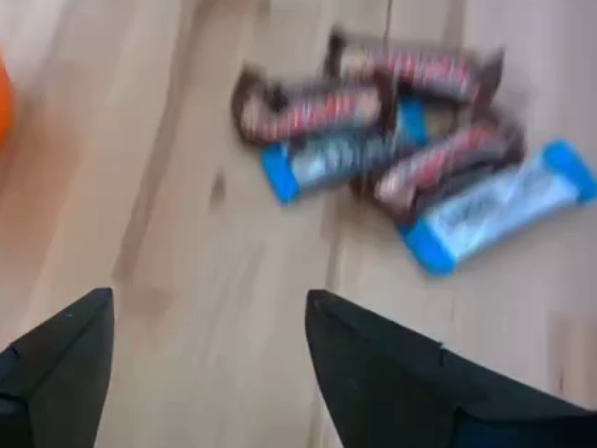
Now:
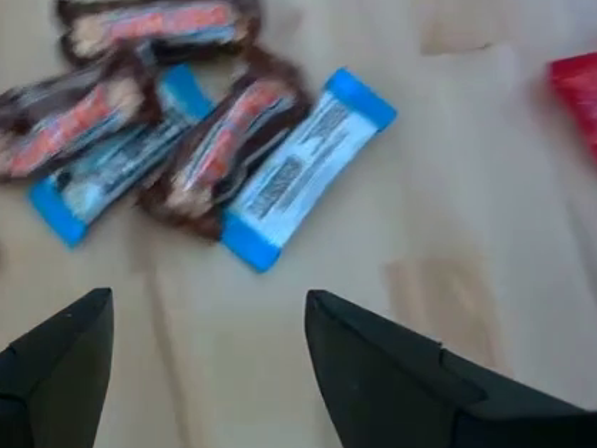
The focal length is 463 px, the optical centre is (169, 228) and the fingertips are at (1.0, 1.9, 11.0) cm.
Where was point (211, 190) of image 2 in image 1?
[413, 196]
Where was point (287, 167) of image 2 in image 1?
[480, 200]
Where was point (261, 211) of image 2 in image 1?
[448, 227]
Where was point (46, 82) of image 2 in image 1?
[307, 80]
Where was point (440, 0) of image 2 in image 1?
out of view
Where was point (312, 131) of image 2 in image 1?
[516, 182]
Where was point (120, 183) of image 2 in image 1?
[341, 167]
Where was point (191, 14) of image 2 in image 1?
[438, 66]
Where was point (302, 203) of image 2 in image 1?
[487, 234]
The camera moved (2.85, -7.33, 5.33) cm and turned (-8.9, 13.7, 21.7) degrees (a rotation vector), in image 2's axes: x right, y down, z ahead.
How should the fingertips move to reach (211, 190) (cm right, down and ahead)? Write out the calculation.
In image 1: (413, 196)
Lens distortion: small
With the camera's turn undone = (413, 196) rotated by (8.9, -13.7, -21.7) degrees = (253, 65)
Disparity in y = 65 - 190 = -125 px
Pixels from centre = 65 - 228 = -163 px
Depth = (focal length * move down - pixels from centre * move ahead) / disparity = (463 * (-7.33) - (-163) * 5.33) / (-125) = (-3393.79 - (-868.79)) / (-125) = -2525 / (-125) = 20.2 cm
Right of the camera = (x - centre x) * depth / focal length = (211 - 169) * 20.2 / 463 = 1.8 cm
Down from the camera = (y - centre y) * depth / focal length = (190 - 228) * 20.2 / 463 = -1.7 cm
From the fingertips = (right, down, depth) - fingertips = (1.8, -1.7, 20.2) - (1.0, 1.9, 11.0) = (0.8, -3.6, 9.2) cm
If I closed now, would that point be between the fingertips? no
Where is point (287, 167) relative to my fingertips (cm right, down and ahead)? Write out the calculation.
In image 1: (480, 200)
Lens distortion: small
With the camera's turn undone = (480, 200) rotated by (8.9, -13.7, -21.7) degrees = (308, 49)
Disparity in y = 49 - 167 = -118 px
Pixels from centre = 49 - 228 = -179 px
Depth = (focal length * move down - pixels from centre * move ahead) / disparity = (463 * (-7.33) - (-179) * 5.33) / (-118) = (-3393.79 - (-954.07)) / (-118) = -2439.72 / (-118) = 20.7 cm
Right of the camera = (x - centre x) * depth / focal length = (287 - 169) * 20.7 / 463 = 5.3 cm
Down from the camera = (y - centre y) * depth / focal length = (167 - 228) * 20.7 / 463 = -2.7 cm
From the fingertips = (right, down, depth) - fingertips = (5.3, -2.7, 20.7) - (1.0, 1.9, 11.0) = (4.3, -4.6, 9.7) cm
If I closed now, would that point be between the fingertips? no
